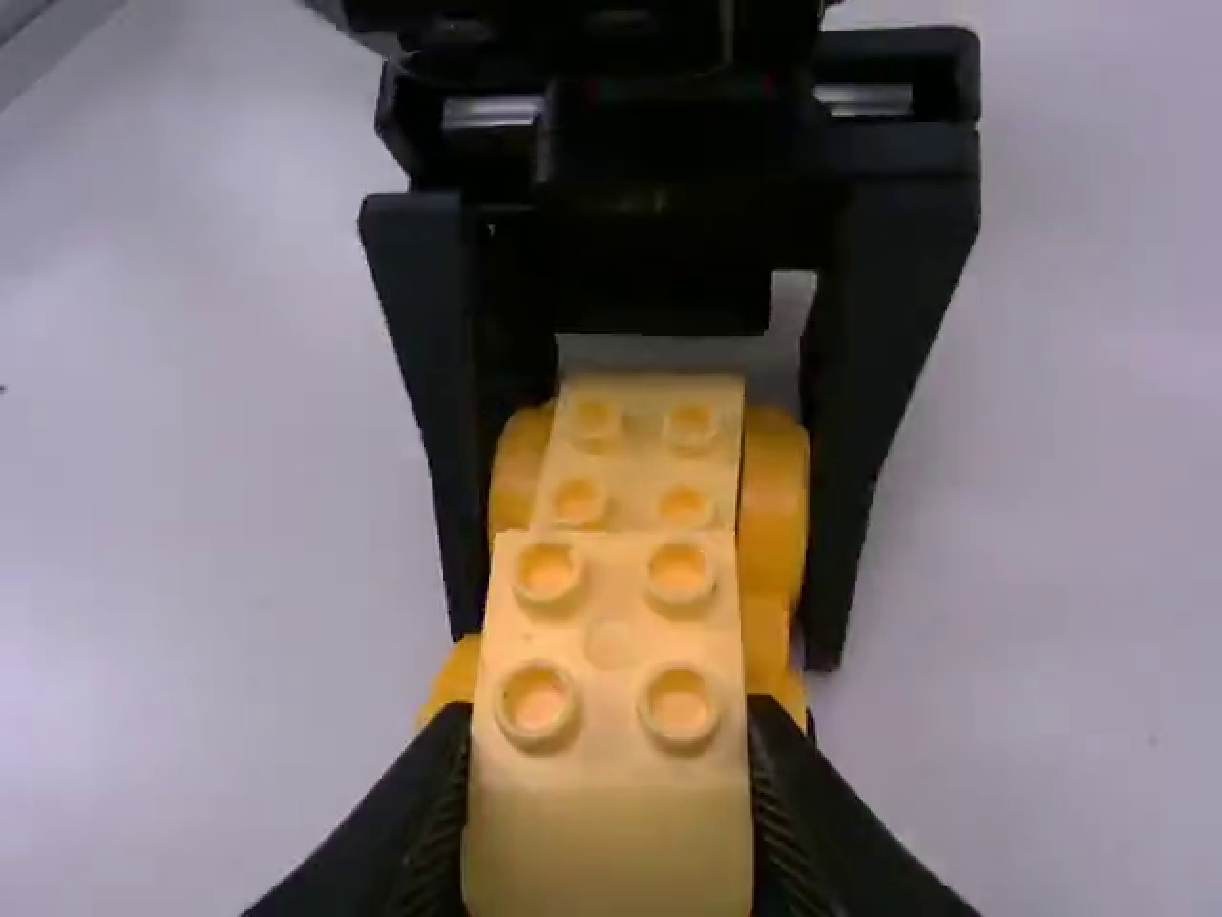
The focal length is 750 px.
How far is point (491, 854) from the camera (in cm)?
8.3
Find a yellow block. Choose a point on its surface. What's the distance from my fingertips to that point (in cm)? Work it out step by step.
Where the fingertips would meet: at (618, 742), depth: about 9.5 cm
Yellow block: at (608, 784), depth: about 8.4 cm
Ahead = object depth - fingertip depth = 8.4 - 9.5 = -1.1 cm
Right of the fingertips: about -0.1 cm
Down from the fingertips: about 0.1 cm
Total distance = sqrt(ahead^2 + right^2 + down^2) = sqrt((-1.1)^2 + (-0.1)^2 + 0.1^2) = 1.1 cm
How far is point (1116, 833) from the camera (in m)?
0.12
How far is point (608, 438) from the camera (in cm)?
11.8
